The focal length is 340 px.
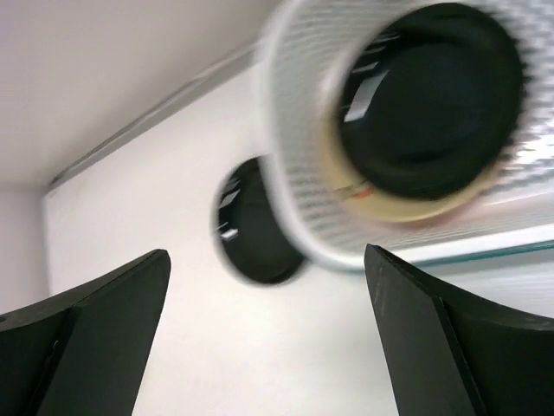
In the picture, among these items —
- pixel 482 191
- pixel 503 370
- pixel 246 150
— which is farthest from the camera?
pixel 246 150

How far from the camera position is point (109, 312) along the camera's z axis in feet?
0.32

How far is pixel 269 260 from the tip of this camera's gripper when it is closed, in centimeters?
24.9

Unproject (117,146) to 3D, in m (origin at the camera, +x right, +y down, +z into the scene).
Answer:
(-0.293, -0.117, 0.617)

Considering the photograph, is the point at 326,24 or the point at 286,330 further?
the point at 286,330

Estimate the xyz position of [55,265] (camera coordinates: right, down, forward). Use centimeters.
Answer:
(-50.2, 12.4, 76.3)

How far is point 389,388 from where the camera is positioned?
0.32 meters

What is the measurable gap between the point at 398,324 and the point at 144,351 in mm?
88

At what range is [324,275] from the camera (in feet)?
1.19

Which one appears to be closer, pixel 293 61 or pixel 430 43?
pixel 430 43

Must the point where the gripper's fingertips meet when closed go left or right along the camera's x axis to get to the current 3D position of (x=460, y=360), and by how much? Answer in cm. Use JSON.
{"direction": "right", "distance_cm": 4.4}

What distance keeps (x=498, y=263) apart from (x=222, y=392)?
0.36 m

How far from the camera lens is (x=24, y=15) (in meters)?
0.35

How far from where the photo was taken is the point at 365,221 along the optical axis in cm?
31.4

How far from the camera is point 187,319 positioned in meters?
0.49

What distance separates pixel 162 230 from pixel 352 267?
1.193ft

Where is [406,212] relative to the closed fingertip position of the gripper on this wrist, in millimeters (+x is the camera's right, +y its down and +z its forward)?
(112, -17, 137)

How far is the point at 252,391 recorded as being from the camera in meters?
0.42

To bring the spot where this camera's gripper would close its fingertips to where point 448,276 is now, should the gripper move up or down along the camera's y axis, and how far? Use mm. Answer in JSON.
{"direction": "down", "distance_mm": 37}

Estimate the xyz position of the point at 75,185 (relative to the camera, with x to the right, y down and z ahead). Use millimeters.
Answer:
(-425, -52, 711)

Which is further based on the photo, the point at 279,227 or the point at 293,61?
the point at 279,227

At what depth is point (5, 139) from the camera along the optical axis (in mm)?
582

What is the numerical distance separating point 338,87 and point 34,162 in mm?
663

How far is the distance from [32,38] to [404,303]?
469 millimetres

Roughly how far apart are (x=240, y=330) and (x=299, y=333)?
0.293 feet

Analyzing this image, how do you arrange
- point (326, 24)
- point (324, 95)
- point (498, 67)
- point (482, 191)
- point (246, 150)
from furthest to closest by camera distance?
point (246, 150) > point (324, 95) > point (326, 24) > point (482, 191) > point (498, 67)

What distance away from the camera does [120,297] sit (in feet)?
0.34
